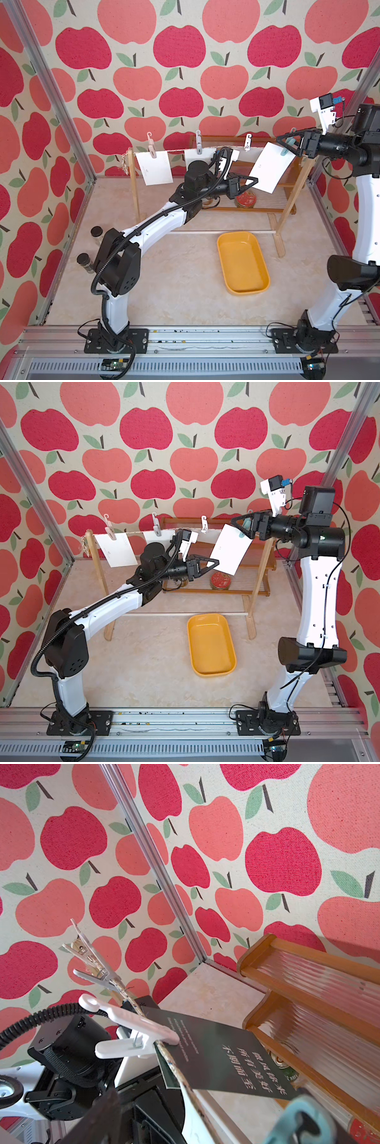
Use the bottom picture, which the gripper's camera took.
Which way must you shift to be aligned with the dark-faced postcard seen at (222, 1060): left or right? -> right
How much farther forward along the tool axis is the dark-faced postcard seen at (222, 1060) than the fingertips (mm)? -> 79
